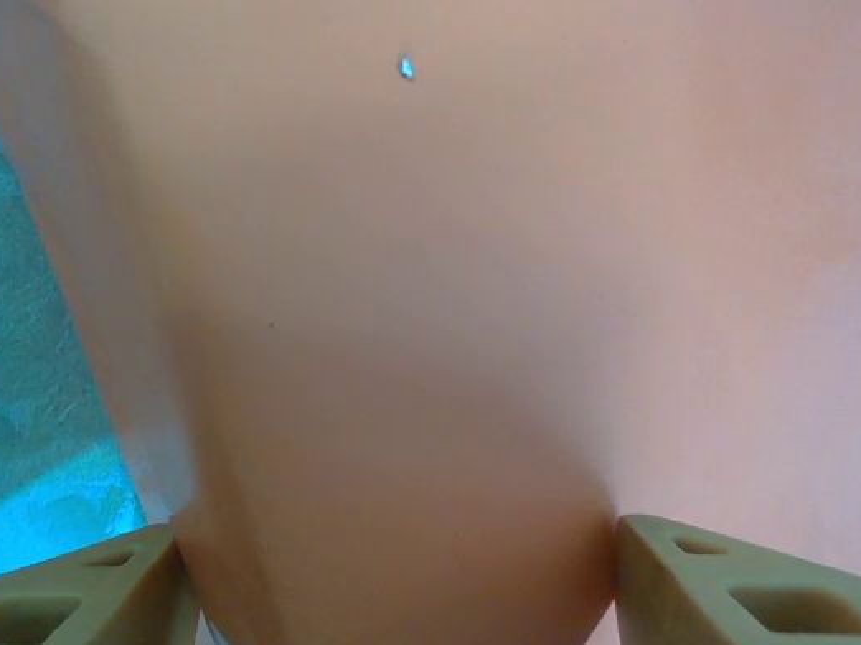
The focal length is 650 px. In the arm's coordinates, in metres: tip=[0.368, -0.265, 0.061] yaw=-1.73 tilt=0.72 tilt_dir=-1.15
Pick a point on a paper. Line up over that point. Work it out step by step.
Paper: at (449, 251)
Going straight down, the gripper lands at: (398, 547)
Error right in the picture: about 0.006 m
Error up in the picture: about 0.043 m
Picture right, in the arm's axes = (cos(yaw), sin(yaw)) = (cos(-1.73), sin(-1.73)) = (-0.159, -0.987)
Picture up, in the arm's axes = (-sin(yaw), cos(yaw)) = (0.987, -0.159)
Move = error right * picture right + error up * picture up = 0.006 * (-0.159, -0.987) + 0.043 * (0.987, -0.159) = (0.041, -0.013) m
New position = tip + move = (0.368, -0.265) + (0.041, -0.013) = (0.409, -0.278) m
Length of the move = sqrt(0.041^2 + (-0.013)^2) = 0.043 m
Lined up before moving (within 0.02 m)? 0.043 >= 0.02, so no
